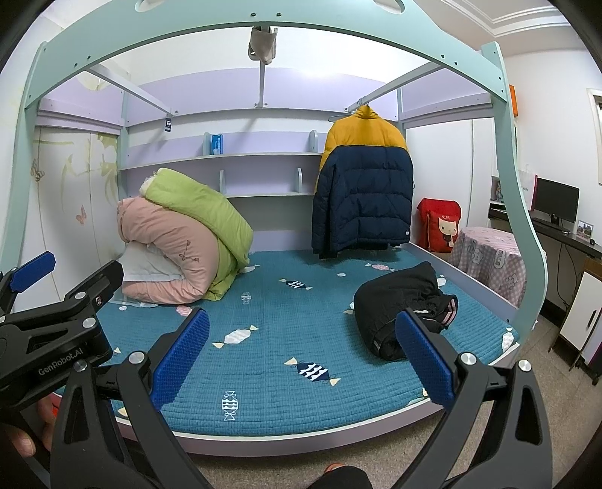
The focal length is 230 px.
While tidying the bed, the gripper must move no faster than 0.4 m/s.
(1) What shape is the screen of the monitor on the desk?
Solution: Rectangular
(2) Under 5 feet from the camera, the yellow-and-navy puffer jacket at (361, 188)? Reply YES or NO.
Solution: NO.
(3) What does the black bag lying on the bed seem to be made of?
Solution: Soft fabric
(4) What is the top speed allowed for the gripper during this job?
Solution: The gripper may move at up to 0.4 m/s.
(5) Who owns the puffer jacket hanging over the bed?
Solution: Can't tell from the photo
